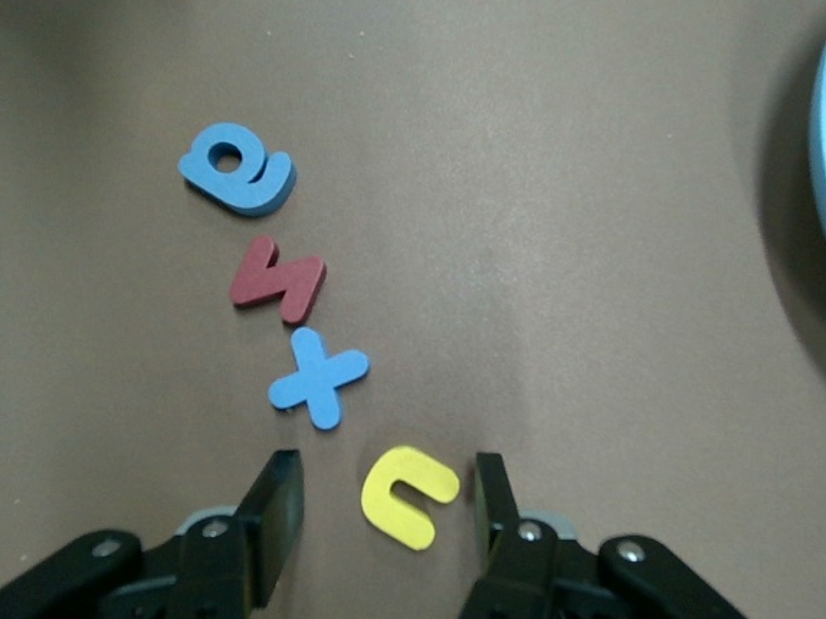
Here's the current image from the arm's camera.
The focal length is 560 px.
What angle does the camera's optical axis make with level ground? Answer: 81 degrees
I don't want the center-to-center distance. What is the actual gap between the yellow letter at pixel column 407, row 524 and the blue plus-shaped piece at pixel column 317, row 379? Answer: 1.6 centimeters
